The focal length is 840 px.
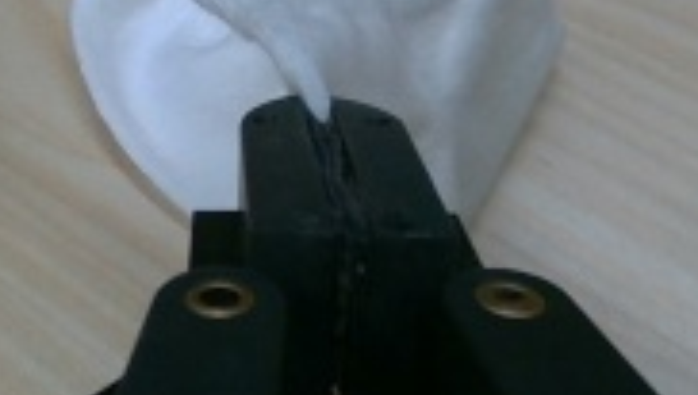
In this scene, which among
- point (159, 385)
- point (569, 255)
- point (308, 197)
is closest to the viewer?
point (159, 385)

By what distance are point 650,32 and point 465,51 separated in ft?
0.24

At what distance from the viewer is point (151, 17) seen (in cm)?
18.9

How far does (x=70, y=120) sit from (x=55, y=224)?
2.6cm

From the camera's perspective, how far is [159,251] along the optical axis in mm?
176

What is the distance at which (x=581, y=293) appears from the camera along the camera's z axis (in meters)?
0.17

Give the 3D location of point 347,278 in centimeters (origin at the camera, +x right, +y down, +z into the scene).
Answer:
(0.0, 0.7, 7.7)

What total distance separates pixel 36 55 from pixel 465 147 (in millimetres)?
109

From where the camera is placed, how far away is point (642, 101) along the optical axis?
186 mm

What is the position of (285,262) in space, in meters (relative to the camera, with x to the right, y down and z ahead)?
(-0.006, 0.006, 0.075)

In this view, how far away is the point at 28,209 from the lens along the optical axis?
0.18 m

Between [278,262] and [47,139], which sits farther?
[47,139]

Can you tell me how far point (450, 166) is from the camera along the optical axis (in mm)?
156

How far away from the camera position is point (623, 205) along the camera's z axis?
6.97 inches

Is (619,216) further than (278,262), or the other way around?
(619,216)

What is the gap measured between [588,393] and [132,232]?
0.13m

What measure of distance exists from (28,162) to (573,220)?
120mm

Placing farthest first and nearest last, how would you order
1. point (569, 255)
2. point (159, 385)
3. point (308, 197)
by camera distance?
point (569, 255) > point (308, 197) > point (159, 385)

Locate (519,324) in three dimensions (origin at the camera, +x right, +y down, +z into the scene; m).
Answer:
(0.013, 0.010, 0.069)

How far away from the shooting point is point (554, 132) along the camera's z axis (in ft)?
0.60

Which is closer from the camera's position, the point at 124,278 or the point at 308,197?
the point at 308,197

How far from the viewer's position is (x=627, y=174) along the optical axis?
180mm
